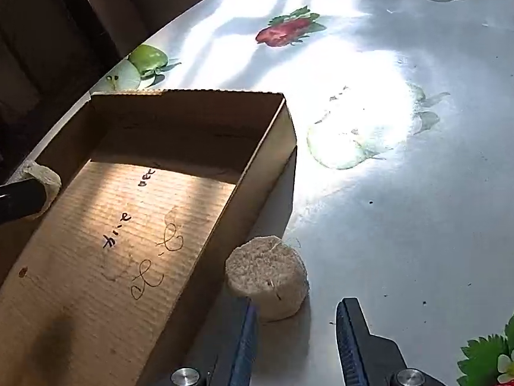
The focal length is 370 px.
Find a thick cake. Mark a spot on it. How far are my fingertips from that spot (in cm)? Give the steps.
Where the fingertips would meet: at (295, 313), depth ≈ 12.9 cm
Thick cake: at (267, 277), depth ≈ 14.6 cm
Forward = object depth − fingertip depth = 14.6 − 12.9 = 1.7 cm
Right of the fingertips ≈ -1.1 cm
Down from the fingertips ≈ -1.0 cm
Straight-line distance = √(forward² + right² + down²) = √(1.7² + (-1.1)² + (-1.0)²) = 2.3 cm
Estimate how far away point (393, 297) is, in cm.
15.6
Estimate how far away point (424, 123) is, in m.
0.214
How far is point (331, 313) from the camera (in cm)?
16.0
